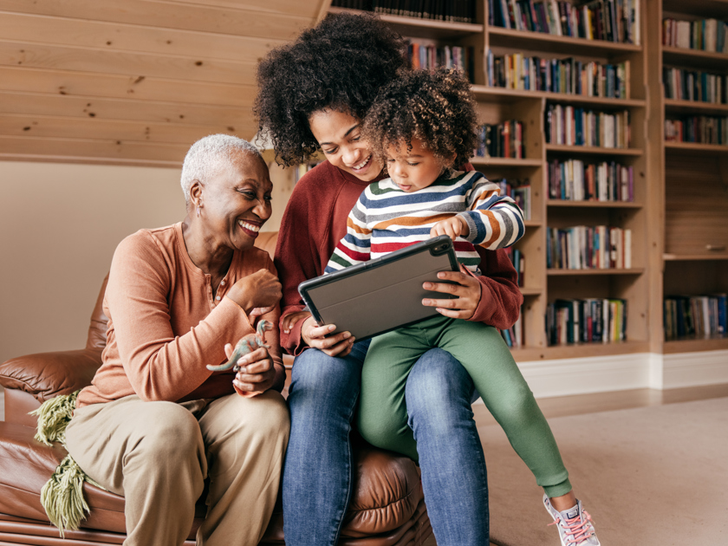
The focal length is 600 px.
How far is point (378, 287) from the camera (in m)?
1.157
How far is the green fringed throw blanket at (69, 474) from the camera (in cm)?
119.8
